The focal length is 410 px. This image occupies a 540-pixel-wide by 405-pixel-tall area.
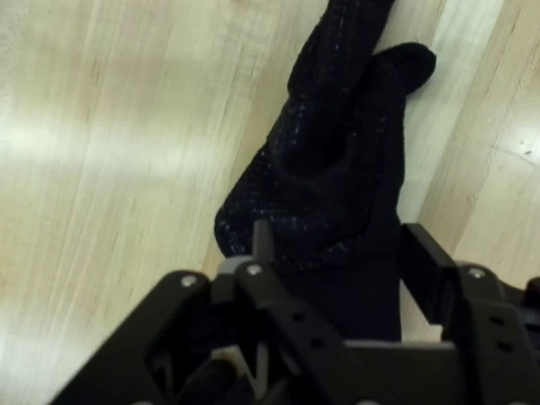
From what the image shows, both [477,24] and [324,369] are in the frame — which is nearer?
[324,369]

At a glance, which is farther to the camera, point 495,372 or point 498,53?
point 498,53

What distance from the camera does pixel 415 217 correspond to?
227 mm

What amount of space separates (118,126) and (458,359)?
0.202 metres

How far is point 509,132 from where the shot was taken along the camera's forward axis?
21.6cm

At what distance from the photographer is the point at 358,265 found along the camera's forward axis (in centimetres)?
20.6

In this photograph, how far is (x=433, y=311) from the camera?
0.467 ft

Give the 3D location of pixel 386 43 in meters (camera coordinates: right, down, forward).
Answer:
(0.060, -0.082, 0.213)

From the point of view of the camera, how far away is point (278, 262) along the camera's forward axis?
0.204 m

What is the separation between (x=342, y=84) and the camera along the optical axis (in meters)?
0.186

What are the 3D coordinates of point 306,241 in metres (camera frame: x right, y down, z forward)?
(0.018, 0.018, 0.197)

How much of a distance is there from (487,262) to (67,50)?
0.259 meters

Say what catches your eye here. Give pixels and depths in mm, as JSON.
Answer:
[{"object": "black knit glove", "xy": [311, 214], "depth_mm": 193}]

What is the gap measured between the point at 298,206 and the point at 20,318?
193 millimetres

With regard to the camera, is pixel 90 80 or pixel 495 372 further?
pixel 90 80

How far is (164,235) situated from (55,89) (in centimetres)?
10.1

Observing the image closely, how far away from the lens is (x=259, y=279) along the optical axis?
0.386ft

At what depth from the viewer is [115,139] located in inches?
9.10
